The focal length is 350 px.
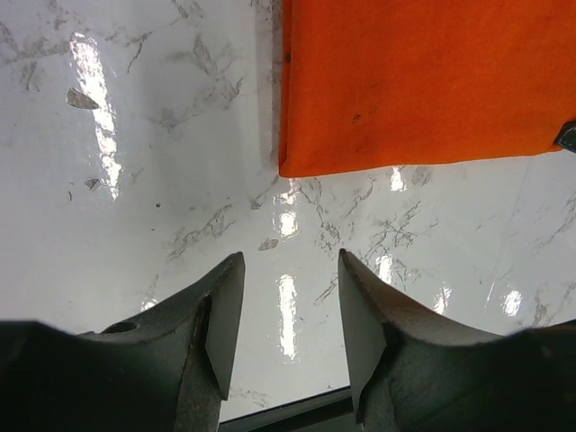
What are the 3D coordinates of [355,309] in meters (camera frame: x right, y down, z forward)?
(0.019, 0.028, 0.106)

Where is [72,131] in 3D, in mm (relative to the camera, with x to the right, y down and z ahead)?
(-86, -33, 136)

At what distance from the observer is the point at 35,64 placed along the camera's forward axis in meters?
0.12

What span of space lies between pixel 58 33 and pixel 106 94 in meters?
0.02

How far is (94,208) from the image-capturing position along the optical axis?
15.1 centimetres

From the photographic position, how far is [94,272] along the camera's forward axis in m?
0.17

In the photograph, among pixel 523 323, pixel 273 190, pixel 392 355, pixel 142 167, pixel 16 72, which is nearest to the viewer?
pixel 392 355

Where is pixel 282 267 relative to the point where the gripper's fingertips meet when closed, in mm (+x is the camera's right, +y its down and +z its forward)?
(-4, 9, 47)

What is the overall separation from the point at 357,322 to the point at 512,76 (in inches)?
5.68

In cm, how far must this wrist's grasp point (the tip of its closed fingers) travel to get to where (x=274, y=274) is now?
5.0

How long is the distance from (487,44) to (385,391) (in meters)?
0.15

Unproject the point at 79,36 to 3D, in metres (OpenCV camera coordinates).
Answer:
(-0.075, -0.064, 0.123)

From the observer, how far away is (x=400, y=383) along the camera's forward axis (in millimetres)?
64

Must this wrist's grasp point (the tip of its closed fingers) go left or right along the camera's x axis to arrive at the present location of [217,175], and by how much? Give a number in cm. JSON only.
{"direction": "left", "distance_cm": 3.3}

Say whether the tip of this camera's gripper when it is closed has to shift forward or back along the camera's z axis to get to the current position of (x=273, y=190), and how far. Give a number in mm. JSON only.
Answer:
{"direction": "forward", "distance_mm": 24}

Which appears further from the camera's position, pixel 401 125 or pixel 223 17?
pixel 401 125

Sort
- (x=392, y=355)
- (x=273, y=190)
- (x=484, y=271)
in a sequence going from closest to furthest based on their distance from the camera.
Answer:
(x=392, y=355), (x=273, y=190), (x=484, y=271)

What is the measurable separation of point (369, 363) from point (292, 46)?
0.375ft

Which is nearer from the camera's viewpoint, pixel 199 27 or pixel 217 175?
pixel 199 27

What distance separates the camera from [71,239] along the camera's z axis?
0.507 ft

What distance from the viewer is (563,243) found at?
267mm

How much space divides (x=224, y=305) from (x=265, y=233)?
3.09 inches

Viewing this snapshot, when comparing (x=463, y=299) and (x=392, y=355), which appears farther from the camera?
(x=463, y=299)

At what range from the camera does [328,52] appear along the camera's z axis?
0.14m

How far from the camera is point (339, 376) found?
25.9 centimetres

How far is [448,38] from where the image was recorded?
14.8 centimetres

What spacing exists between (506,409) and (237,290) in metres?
0.10
